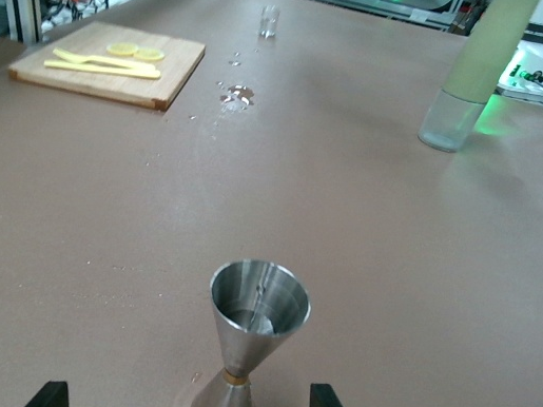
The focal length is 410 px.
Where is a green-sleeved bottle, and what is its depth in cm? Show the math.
Pixel: (481, 70)
Edges: (458, 53), (500, 76)
Span in the image = sqrt((500 - 458)**2 + (76 - 53)**2) = 48 px
Actual span ~ 6.6 cm
Distance = focal length * actual span / span in the image = 410 * 6.6 / 48 = 56.4 cm
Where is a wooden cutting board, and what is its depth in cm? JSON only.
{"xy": [171, 70], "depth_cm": 68.6}
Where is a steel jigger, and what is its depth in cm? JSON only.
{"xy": [254, 357], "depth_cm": 19.8}
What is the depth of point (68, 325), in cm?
29.6
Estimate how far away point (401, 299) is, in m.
0.373
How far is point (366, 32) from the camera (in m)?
1.310
